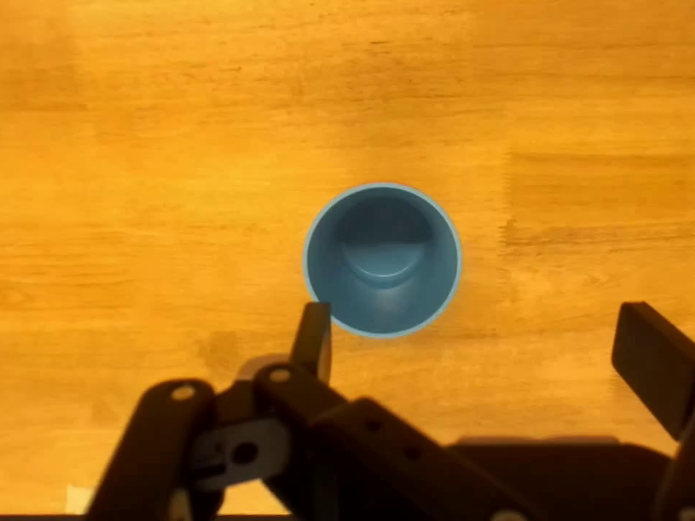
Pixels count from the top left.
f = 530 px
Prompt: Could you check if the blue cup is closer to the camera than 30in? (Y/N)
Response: Y.

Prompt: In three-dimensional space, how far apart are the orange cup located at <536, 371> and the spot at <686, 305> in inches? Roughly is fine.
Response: Orange cup not visible.

